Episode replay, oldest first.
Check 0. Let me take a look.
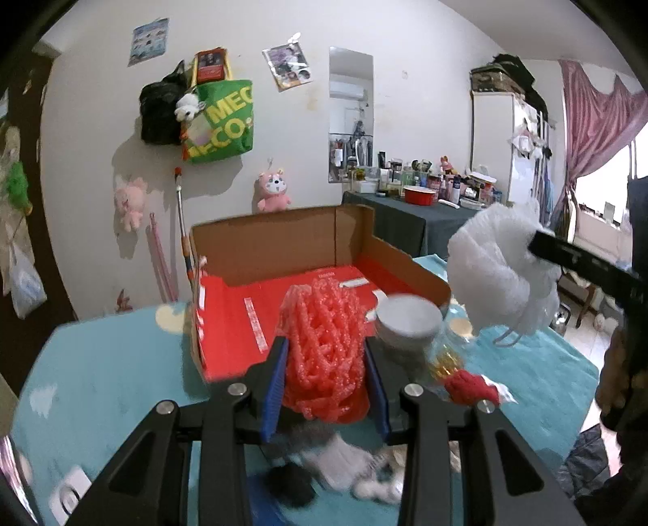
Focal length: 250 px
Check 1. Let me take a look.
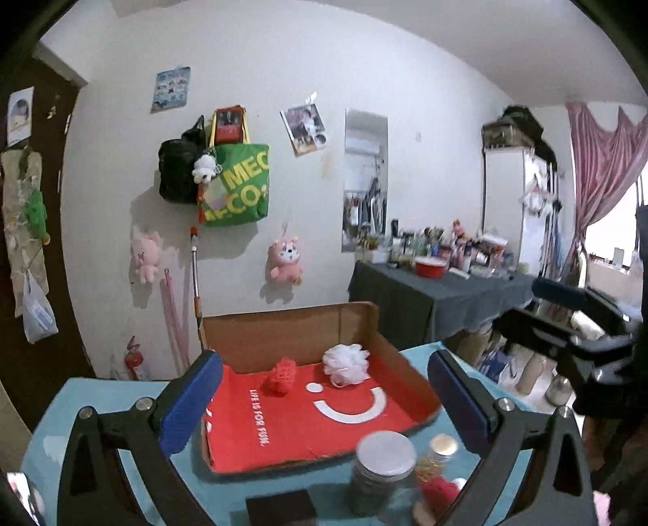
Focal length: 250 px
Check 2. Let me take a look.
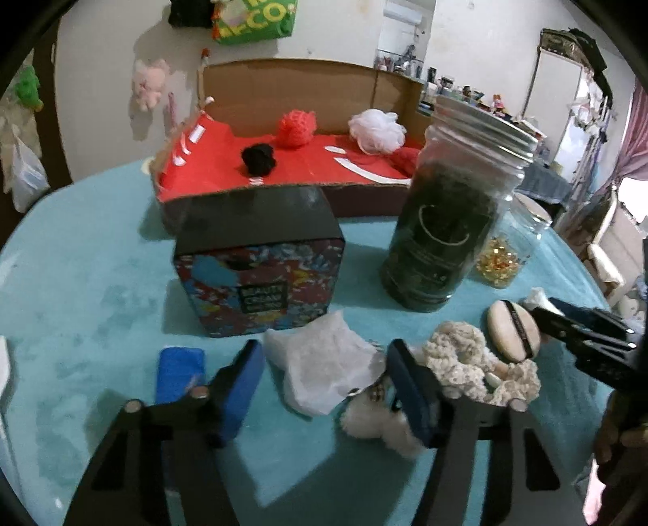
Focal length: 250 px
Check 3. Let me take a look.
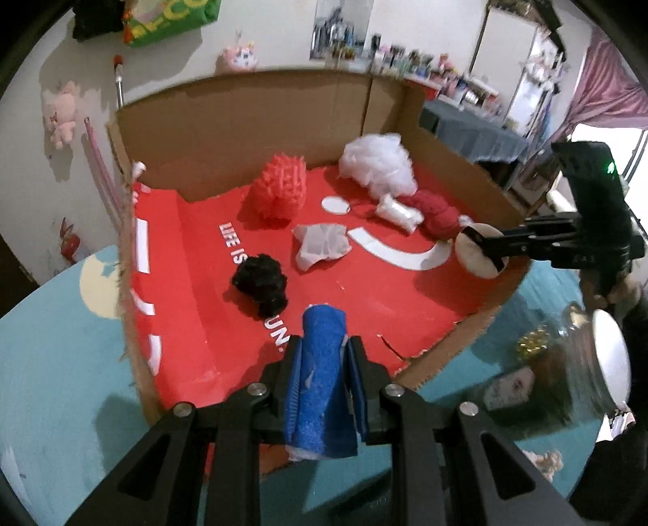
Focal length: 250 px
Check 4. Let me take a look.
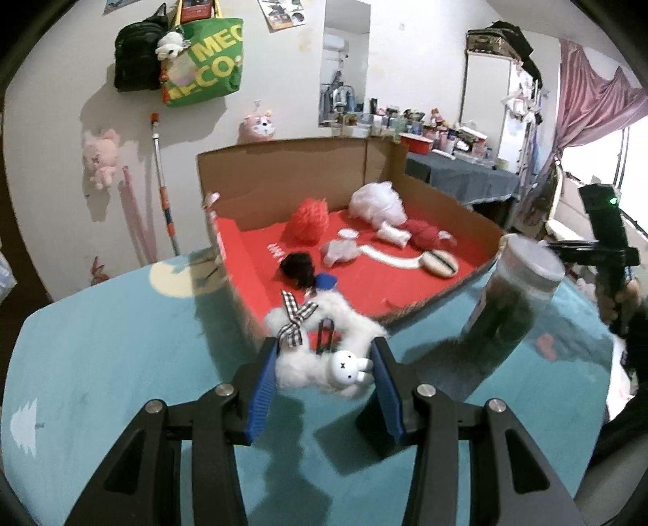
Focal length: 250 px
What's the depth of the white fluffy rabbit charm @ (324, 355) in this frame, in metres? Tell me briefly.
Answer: The camera is 0.108 meters from the white fluffy rabbit charm @ (324, 355).
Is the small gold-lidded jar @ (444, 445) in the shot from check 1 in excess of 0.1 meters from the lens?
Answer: yes
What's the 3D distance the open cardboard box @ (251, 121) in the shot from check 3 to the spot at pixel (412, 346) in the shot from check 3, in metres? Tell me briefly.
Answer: Estimated: 0.254 meters.
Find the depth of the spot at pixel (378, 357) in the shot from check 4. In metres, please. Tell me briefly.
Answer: Around 0.100 meters.
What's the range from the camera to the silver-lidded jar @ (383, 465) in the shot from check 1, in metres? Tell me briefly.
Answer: The silver-lidded jar @ (383, 465) in the shot from check 1 sits about 0.171 meters away.
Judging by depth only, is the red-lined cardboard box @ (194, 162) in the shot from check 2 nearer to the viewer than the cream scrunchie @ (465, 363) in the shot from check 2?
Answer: no
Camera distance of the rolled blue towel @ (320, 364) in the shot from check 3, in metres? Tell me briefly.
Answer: It's roughly 0.101 meters from the lens.
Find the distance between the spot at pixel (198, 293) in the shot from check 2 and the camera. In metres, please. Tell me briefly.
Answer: About 0.095 meters.
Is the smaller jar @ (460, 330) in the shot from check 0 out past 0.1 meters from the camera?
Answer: yes
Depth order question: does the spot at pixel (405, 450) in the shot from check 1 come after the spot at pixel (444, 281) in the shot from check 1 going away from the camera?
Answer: no
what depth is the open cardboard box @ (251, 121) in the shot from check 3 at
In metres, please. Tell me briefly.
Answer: 0.206 meters from the camera.
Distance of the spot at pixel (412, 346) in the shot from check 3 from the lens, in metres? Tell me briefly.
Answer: Somewhere near 0.171 meters.
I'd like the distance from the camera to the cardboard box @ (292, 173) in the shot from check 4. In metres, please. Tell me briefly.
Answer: Depth: 0.351 meters.
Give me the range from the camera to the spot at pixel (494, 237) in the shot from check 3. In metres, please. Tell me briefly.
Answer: Roughly 0.175 meters from the viewpoint.
